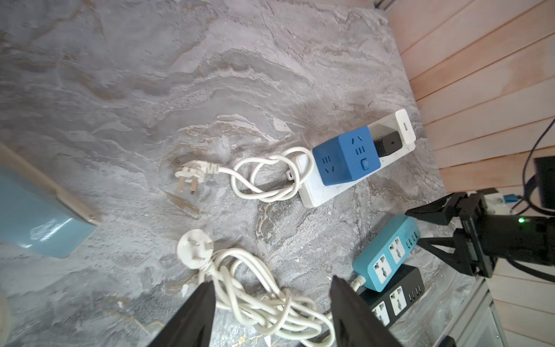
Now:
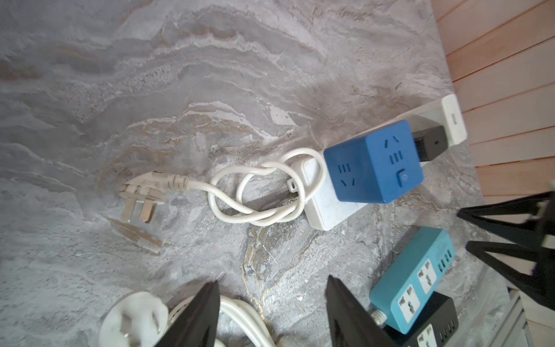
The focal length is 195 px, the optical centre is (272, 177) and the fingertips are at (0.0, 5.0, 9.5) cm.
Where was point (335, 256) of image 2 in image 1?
[323, 230]
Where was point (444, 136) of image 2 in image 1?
[399, 138]
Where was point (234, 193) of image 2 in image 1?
[249, 178]
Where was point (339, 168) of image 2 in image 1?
[323, 160]
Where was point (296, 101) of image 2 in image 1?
[292, 114]
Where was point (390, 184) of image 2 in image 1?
[356, 168]
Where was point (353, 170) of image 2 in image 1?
[332, 160]
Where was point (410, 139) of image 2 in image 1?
[370, 139]
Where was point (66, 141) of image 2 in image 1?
[140, 139]
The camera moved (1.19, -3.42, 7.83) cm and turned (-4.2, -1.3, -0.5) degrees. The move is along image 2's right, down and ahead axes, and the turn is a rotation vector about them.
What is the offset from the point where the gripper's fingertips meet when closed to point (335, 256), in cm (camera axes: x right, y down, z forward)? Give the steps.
Same point in image 1: (323, 230)
Lens distortion: small
With the camera's turn undone = (323, 230) rotated by (4.2, 1.3, 0.5) degrees = (326, 216)
Parallax in y = 216 - 256 = -40 px
Pixels from centre = 216 - 177 = 39 px
Depth = (focal length * move down - pixels from centre * move ahead) / parallax = (195 * (-3.42) - 39 * 7.83) / (-40) = (-666.9 - 305.37) / (-40) = -972.27 / (-40) = 24.3 cm
Right of the camera: about 7.9 cm
Down from the camera: about 9.2 cm
From the fingertips = (right, down, depth) - fingertips = (7.9, 9.2, 24.3) - (0.0, 5.0, 9.5) = (7.9, 4.2, 14.8) cm
Between the fingers? no
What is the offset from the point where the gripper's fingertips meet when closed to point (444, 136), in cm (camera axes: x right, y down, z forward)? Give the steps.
Same point in image 1: (399, 138)
Lens distortion: small
With the camera's turn undone = (399, 138) rotated by (4.2, 1.3, 0.5) degrees = (408, 123)
Parallax in x = 408 - 444 = -36 px
Pixels from centre = 408 - 272 = 136 px
Depth = (focal length * move right - pixels from centre * move ahead) / parallax = (195 * 1.19 - 136 * 7.83) / (-36) = (232.05 - 1064.88) / (-36) = -832.83 / (-36) = 23.1 cm
Right of the camera: about 20.5 cm
Down from the camera: about -4.6 cm
From the fingertips = (right, down, depth) - fingertips = (20.5, -4.6, 23.1) - (0.0, 5.0, 9.5) = (20.5, -9.6, 13.6) cm
Between the fingers? no
